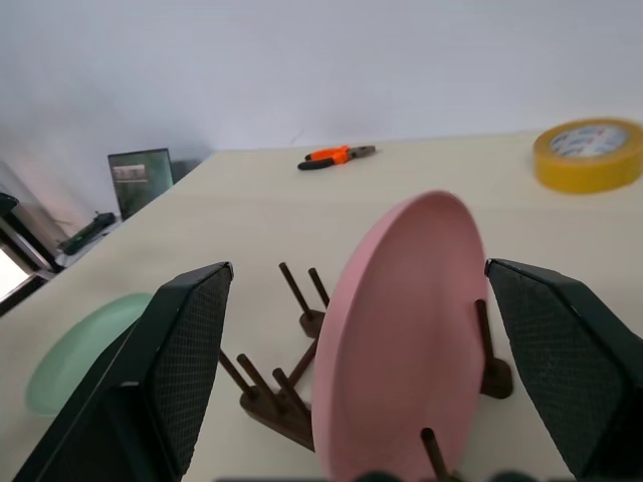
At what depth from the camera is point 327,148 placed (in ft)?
2.569

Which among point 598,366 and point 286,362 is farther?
point 286,362

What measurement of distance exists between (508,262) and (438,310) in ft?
0.504

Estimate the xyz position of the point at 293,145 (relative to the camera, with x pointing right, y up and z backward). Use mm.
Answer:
(-48, 206, -832)

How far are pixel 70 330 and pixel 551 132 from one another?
70.2cm

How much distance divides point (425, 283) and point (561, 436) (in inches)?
6.27

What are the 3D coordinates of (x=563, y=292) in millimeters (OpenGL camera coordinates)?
(47, -10, -76)

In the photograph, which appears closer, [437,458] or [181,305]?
[181,305]

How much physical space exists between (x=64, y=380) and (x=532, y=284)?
57.6 cm

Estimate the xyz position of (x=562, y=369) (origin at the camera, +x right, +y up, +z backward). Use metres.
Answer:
(0.047, -0.024, -0.075)

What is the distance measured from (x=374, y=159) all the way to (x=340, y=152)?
6.4cm

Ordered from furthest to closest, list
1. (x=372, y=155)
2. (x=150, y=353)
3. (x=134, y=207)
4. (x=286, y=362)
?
1. (x=134, y=207)
2. (x=372, y=155)
3. (x=286, y=362)
4. (x=150, y=353)

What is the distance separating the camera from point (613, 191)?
0.429 metres

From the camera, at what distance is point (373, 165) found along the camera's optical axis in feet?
2.134

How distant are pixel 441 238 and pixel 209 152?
88.4cm

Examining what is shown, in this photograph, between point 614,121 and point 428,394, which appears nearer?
point 428,394

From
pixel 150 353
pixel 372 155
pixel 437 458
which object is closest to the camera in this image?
pixel 150 353

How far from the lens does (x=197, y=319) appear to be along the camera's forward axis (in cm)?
7.9

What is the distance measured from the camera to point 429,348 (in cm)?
24.0

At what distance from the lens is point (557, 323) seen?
76 mm

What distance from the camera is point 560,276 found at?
8.4 centimetres

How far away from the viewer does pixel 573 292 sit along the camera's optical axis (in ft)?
0.250

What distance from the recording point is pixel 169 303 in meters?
0.075
